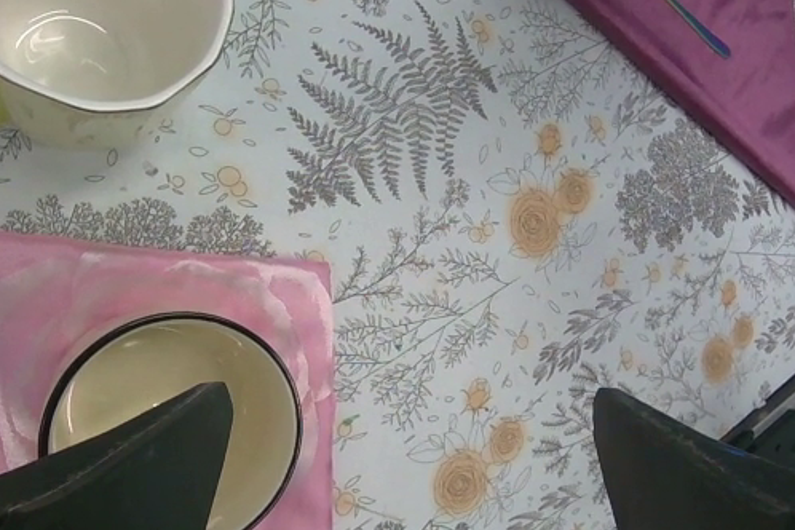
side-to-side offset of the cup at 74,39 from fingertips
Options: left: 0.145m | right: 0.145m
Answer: left: 0.145m
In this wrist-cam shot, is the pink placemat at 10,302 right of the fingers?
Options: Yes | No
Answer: No
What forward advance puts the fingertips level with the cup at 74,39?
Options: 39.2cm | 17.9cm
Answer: 17.9cm
